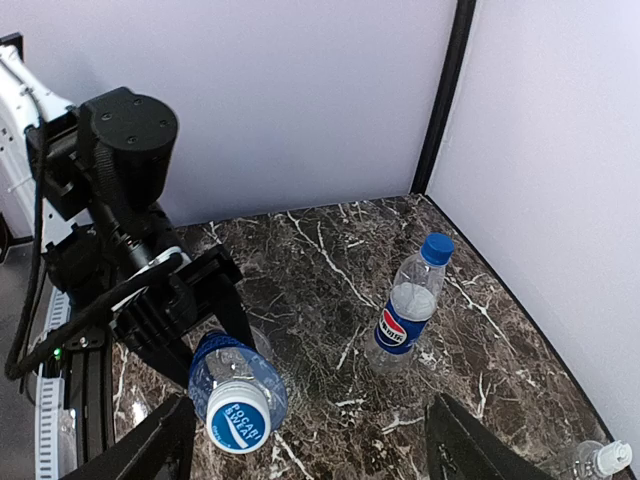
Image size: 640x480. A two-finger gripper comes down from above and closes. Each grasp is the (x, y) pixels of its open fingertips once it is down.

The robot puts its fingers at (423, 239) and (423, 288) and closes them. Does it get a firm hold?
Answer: Yes

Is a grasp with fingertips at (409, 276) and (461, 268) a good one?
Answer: Yes

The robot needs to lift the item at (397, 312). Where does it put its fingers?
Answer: [[402, 259], [455, 275]]

